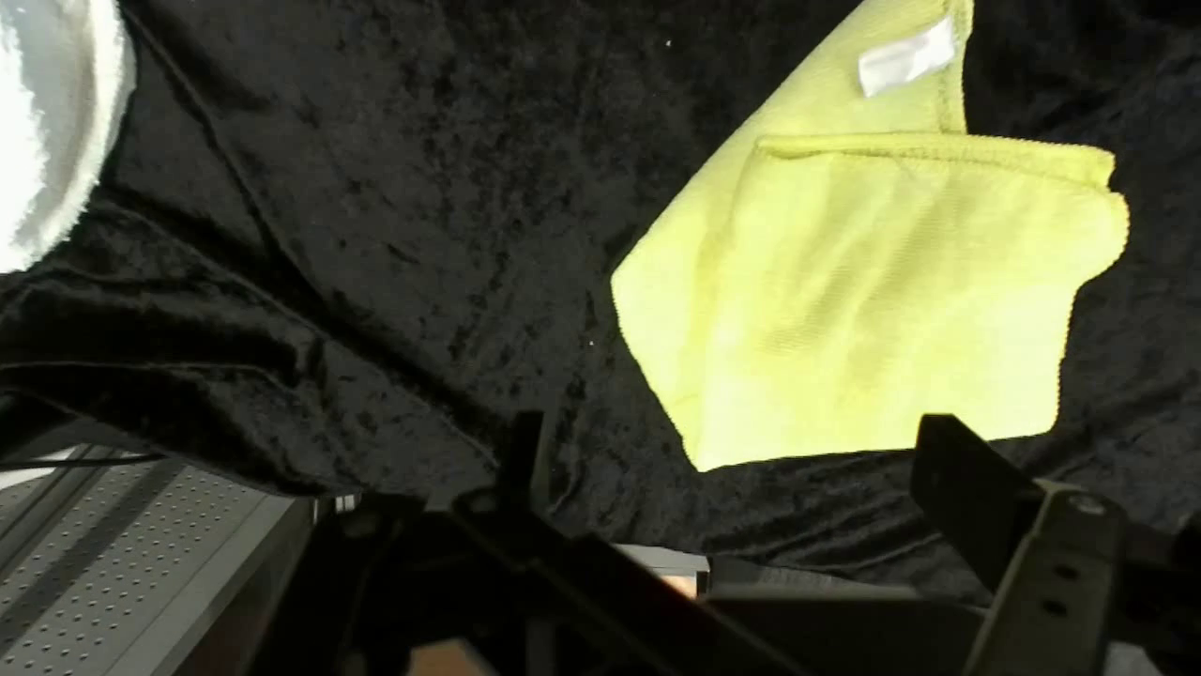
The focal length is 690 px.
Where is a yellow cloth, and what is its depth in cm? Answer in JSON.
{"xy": [873, 291], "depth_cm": 29.1}
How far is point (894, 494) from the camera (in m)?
0.35
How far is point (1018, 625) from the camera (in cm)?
8.0
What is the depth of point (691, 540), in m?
0.38
